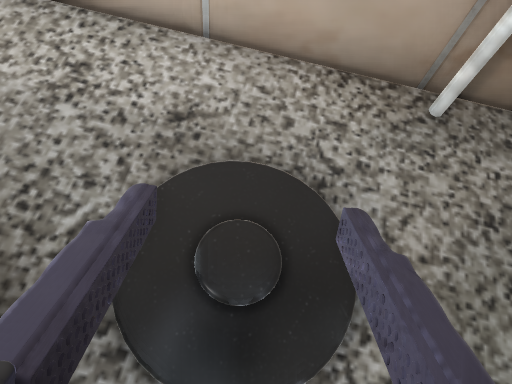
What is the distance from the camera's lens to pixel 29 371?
0.072m

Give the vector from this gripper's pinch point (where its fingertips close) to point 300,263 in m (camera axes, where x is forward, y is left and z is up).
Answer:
(0.062, -0.030, -0.034)

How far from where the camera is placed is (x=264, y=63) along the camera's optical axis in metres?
0.331

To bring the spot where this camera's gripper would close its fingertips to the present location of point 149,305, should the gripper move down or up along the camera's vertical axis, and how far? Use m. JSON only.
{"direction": "down", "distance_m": 0.054}

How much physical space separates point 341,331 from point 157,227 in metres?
0.124

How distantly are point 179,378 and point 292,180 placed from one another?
13.6 cm

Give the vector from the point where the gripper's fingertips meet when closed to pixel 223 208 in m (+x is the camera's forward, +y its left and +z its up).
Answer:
(0.072, 0.017, -0.001)

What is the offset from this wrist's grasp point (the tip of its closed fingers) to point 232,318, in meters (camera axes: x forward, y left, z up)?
(0.044, 0.010, -0.061)

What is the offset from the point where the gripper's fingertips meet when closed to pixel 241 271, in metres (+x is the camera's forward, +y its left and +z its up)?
(0.043, 0.005, -0.035)

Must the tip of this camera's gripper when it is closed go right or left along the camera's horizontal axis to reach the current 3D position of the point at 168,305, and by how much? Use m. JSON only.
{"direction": "left", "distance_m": 0.046}

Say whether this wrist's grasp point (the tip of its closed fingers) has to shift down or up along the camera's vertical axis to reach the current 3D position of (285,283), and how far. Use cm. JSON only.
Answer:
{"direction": "down", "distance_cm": 4.4}

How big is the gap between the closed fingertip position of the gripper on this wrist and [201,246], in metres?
0.059

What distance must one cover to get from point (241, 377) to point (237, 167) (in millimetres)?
127

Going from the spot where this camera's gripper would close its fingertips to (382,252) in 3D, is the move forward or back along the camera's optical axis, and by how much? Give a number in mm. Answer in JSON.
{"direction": "back", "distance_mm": 38}

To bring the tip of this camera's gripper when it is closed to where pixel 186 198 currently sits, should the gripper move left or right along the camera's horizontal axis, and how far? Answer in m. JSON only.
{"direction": "left", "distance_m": 0.041}

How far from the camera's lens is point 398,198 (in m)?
0.285

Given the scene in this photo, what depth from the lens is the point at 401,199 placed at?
0.285 meters

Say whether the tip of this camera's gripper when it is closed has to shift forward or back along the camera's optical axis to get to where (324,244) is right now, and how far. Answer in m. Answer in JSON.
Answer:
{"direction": "forward", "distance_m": 0.069}

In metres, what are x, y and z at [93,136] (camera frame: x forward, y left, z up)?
(0.283, 0.121, 0.041)

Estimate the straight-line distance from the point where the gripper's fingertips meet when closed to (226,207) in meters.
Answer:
0.075
